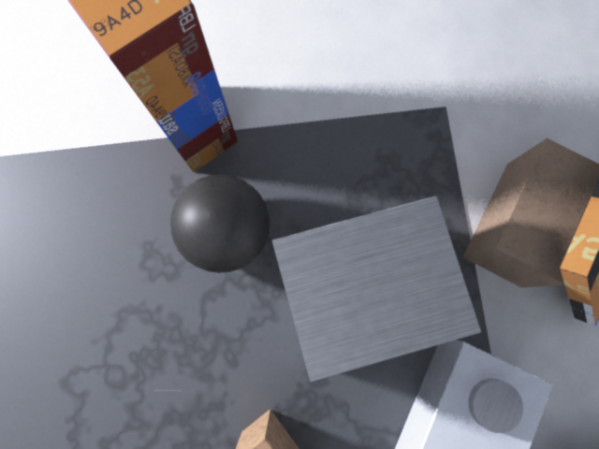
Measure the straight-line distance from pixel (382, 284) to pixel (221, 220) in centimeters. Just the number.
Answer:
8.9
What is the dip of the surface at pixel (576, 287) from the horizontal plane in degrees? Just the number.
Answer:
90
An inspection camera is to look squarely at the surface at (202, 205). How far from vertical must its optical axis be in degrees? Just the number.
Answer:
17
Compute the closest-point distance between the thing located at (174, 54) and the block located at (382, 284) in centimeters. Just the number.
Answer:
7.6
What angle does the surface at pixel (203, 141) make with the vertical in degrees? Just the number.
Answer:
0
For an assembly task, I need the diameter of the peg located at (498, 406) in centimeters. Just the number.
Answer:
2.6
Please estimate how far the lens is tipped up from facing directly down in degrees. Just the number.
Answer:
9
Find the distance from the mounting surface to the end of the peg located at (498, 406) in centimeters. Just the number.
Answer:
0.7
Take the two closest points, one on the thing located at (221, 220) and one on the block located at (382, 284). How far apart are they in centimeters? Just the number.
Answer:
0.7
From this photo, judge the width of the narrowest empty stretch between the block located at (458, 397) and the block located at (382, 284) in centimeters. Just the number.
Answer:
0.9
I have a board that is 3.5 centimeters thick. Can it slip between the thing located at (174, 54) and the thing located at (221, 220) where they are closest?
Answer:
No
